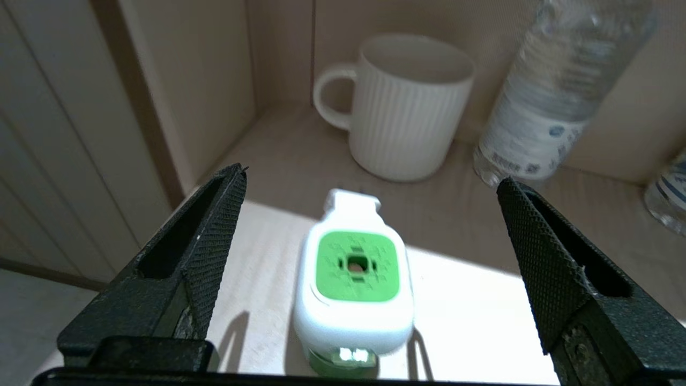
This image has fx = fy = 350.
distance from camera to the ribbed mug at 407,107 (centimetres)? 26.1 centimetres
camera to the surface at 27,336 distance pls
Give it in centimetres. 95.3 centimetres
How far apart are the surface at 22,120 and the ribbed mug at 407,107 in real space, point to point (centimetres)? 61.3 centimetres
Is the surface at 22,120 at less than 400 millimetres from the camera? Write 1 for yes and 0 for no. 0
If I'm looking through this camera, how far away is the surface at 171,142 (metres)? 0.233 metres
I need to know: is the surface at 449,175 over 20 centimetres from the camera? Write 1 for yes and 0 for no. 1
